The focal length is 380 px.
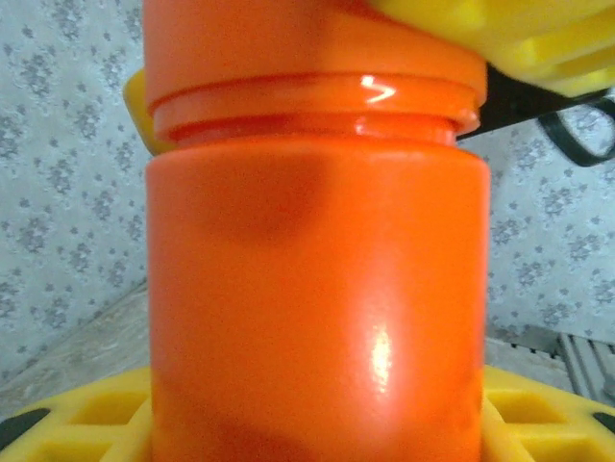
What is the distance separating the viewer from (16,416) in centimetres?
6.0

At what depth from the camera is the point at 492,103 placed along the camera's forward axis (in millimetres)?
101

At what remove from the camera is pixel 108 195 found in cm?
60.0

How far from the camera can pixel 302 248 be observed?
0.152 feet

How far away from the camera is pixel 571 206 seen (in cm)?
55.7

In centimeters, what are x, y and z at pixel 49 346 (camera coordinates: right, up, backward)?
(-38.8, -16.9, -55.0)

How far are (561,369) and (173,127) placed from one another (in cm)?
69.2

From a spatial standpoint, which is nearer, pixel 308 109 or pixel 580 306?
pixel 308 109

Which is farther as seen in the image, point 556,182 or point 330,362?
point 556,182

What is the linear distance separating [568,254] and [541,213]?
8.3 centimetres

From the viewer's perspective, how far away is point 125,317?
0.607 m

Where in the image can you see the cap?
(318,57)

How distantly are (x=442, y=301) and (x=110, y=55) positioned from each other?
64.9cm

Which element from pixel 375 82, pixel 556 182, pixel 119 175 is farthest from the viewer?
pixel 119 175

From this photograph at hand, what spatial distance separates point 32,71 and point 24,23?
0.169 ft

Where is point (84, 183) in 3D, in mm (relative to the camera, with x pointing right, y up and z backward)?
(-337, 71, -553)

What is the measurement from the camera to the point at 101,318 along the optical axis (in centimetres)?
60.0

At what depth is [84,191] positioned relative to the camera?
0.555m
